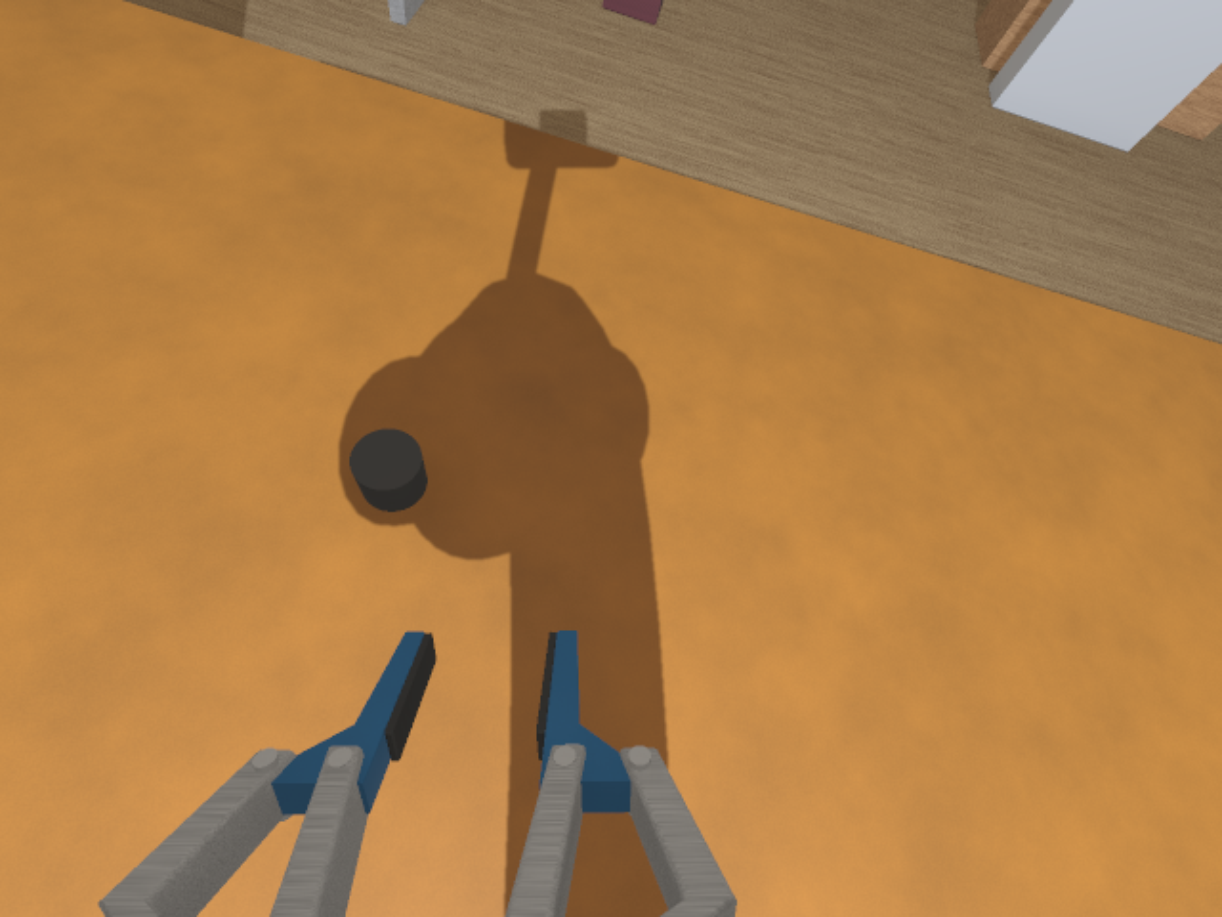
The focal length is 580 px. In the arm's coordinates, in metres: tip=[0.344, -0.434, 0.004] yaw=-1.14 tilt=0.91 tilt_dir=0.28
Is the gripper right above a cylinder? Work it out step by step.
Cylinder: at (388, 469)
Spot straight below the gripper: (491, 682)
Offset right in the picture ~ -0.050 m
Offset up in the picture ~ 0.081 m
Picture right, in the arm's axes = (cos(yaw), sin(yaw)) = (cos(-1.14), sin(-1.14)) = (0.418, -0.909)
Picture up, in the arm's axes = (-sin(yaw), cos(yaw)) = (0.909, 0.418)
Move = offset right * picture right + offset up * picture up = -0.050 * (0.418, -0.909) + 0.081 * (0.909, 0.418) = (0.053, 0.079) m
New position = tip + move = (0.344, -0.434) + (0.053, 0.079) = (0.397, -0.355) m
Length of the move = sqrt(0.053**2 + 0.079**2) = 0.095 m
Lined up (within 0.02 m)? 0.095 >= 0.02, so no
